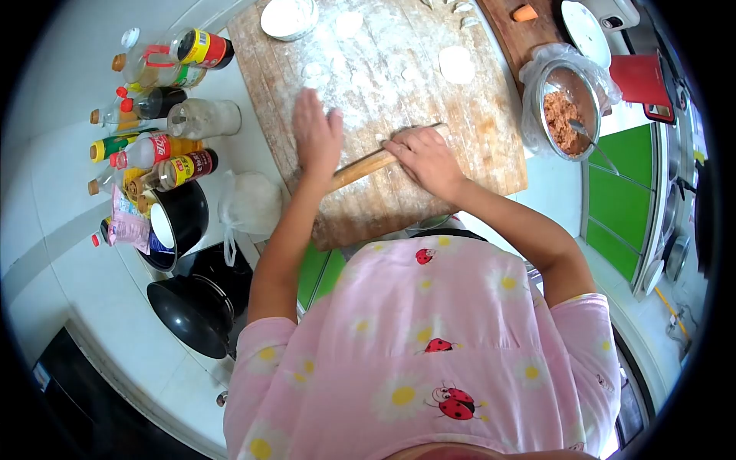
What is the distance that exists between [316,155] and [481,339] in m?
0.345

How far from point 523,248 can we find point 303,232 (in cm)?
33.8

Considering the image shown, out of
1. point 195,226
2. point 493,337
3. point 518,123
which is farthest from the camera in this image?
point 195,226

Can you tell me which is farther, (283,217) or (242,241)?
(242,241)

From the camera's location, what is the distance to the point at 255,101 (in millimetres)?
398

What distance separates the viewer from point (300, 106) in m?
0.379

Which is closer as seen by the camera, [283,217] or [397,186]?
[283,217]

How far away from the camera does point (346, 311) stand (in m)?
0.234

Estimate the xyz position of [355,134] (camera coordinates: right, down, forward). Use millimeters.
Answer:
(1, -154, 409)

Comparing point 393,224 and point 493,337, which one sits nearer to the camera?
point 493,337

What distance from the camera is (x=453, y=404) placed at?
12.9 cm

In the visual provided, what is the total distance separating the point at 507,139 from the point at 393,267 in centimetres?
34.3

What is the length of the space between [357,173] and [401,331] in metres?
0.278

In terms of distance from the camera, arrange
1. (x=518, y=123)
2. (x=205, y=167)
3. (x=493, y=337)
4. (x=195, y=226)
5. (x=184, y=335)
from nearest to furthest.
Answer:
1. (x=493, y=337)
2. (x=518, y=123)
3. (x=205, y=167)
4. (x=195, y=226)
5. (x=184, y=335)

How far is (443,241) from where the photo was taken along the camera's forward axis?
1.105ft

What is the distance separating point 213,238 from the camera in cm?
56.0

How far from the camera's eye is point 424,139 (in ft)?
1.171

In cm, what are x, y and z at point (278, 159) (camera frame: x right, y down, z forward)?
(-15.0, -11.9, 43.8)

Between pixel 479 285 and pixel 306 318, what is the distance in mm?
210

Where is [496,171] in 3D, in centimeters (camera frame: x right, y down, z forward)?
(28.3, -9.6, 40.1)

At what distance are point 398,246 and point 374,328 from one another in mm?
140

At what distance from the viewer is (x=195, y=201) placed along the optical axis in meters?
0.480

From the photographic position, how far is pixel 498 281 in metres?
0.228
